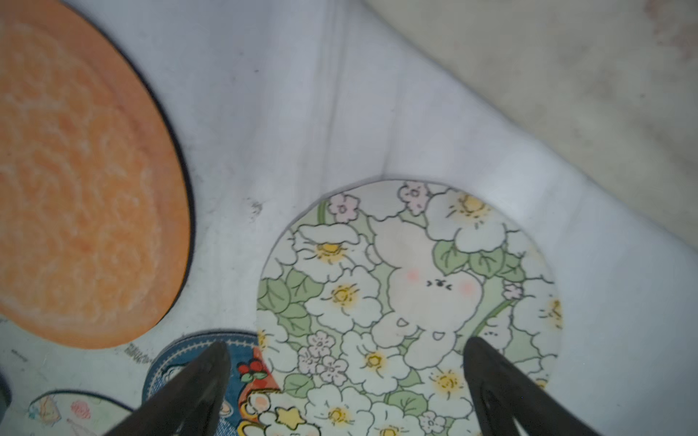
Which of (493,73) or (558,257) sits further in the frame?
(558,257)

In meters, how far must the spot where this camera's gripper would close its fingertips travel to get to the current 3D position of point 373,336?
0.071

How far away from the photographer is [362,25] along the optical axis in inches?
4.59

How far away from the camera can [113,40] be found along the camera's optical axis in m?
0.136

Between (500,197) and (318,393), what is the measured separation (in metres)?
0.170

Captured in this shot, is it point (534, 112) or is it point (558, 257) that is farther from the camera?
point (558, 257)

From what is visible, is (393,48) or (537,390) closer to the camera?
(537,390)

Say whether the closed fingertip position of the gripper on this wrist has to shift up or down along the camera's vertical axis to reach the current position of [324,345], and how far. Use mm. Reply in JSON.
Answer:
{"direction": "down", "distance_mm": 33}

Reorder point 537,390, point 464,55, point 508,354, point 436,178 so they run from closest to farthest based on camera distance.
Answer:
point 537,390, point 464,55, point 436,178, point 508,354

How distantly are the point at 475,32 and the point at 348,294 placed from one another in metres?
0.142

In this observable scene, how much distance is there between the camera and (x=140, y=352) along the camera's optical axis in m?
0.191

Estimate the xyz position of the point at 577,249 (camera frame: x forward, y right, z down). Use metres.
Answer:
(0.131, 0.126, 0.018)

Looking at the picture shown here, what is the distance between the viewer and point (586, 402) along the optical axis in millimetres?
154

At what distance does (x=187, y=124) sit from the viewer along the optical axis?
0.465 feet

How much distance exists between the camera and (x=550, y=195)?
12.7 centimetres

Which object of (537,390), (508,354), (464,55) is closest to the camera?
(537,390)

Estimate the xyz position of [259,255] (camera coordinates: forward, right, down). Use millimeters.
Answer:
(156, -54, 25)

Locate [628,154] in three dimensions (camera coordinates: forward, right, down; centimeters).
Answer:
(11.2, 13.0, -2.6)

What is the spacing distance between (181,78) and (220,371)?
14.0cm

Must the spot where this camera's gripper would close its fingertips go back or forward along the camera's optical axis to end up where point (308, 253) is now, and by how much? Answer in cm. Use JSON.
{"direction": "forward", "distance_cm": 5.6}

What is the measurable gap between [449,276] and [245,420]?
0.189 meters

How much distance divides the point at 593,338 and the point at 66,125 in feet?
1.097

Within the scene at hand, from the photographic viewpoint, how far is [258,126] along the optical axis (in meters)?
0.136

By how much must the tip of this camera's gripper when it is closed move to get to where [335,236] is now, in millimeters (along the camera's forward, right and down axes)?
(50, -6, -39)

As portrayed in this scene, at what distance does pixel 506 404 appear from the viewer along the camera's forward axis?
72mm

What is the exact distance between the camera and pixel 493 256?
5.42 inches

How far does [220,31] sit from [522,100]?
15.2 centimetres
